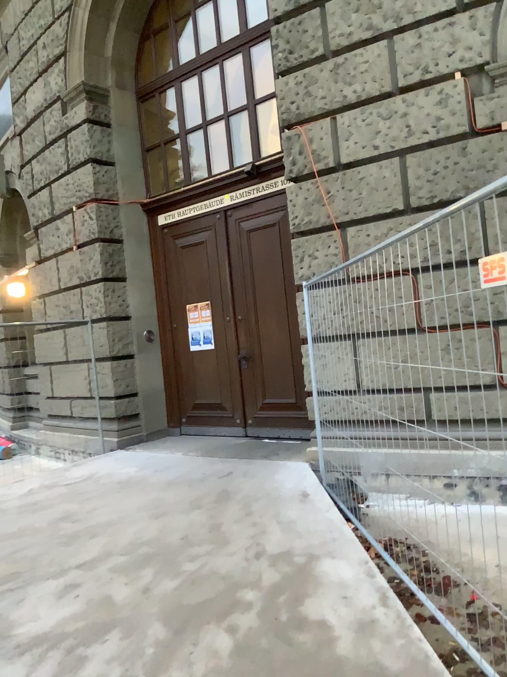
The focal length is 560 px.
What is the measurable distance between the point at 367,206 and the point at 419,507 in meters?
2.98

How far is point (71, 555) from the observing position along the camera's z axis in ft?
12.1

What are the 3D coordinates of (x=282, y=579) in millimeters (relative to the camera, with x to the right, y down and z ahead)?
(167, 1368, 3098)

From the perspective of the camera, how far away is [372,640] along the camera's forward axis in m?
2.48

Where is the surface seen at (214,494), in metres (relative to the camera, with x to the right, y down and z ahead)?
(-0.32, 1.35, 4.66)

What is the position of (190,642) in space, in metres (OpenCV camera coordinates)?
(-0.28, 1.42, 2.55)

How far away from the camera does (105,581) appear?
3.25 m

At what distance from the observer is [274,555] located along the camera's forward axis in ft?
11.2

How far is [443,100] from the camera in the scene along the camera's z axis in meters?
4.59

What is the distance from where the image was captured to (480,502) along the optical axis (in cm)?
221

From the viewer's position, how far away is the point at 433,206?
4.59m

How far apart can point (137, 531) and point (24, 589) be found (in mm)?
906

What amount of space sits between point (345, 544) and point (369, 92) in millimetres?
3733

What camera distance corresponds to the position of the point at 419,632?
2.81 m

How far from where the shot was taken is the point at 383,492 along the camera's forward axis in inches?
125

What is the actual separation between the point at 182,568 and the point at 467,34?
14.8ft
